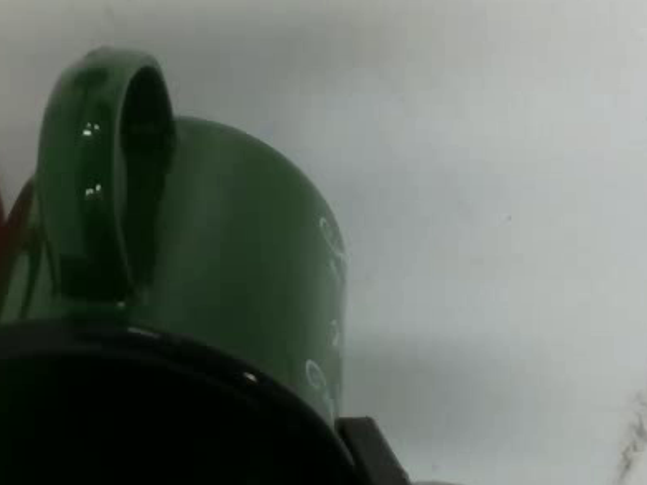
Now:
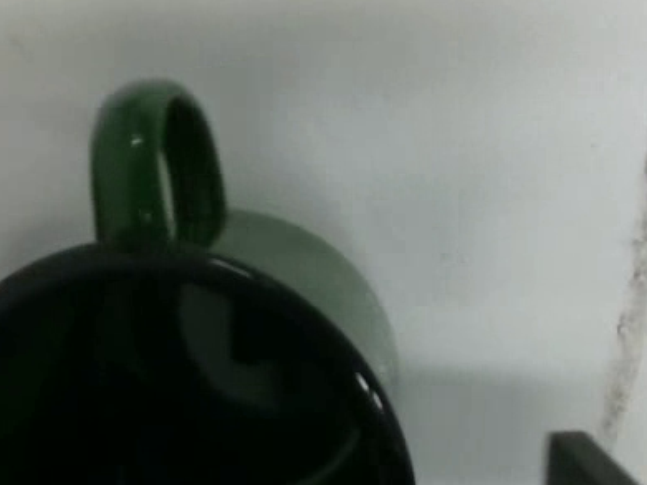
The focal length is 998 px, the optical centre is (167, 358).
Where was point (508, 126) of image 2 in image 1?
[573, 99]
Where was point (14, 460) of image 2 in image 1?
[109, 397]
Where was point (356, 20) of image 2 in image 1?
out of view
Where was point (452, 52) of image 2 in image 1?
[522, 29]
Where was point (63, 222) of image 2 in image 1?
hidden
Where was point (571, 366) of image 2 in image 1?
[624, 324]
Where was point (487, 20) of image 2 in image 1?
[556, 0]
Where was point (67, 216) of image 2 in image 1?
hidden
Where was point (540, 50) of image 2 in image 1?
[604, 28]
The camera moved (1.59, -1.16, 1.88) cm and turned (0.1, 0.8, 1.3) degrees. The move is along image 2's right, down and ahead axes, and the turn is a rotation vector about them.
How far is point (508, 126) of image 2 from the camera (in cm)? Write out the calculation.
In image 1: (573, 99)
Lens distortion: small
Without the rotation = (573, 99) rotated by (-0.1, -0.8, -1.3) degrees = (551, 93)
Parallax in x = 551 - 508 = 43 px
Pixels from centre = 551 - 167 = 384 px
Depth = (focal length * move right - pixels from centre * move ahead) / parallax = (998 * 1.59 - 384 * 1.88) / 43 = (1586.82 - 721.92) / 43 = 864.9 / 43 = 20.1 cm
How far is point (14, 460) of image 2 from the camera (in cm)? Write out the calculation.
In image 1: (109, 397)
Lens distortion: small
Without the rotation = (109, 397) rotated by (-0.1, -0.8, -1.3) degrees = (96, 400)
Parallax in x = 96 - 14 = 82 px
Pixels from centre = 96 - 167 = -71 px
Depth = (focal length * move right - pixels from centre * move ahead) / parallax = (998 * 1.59 - (-71) * 1.88) / 82 = (1586.82 - (-133.48)) / 82 = 1720.3 / 82 = 21.0 cm
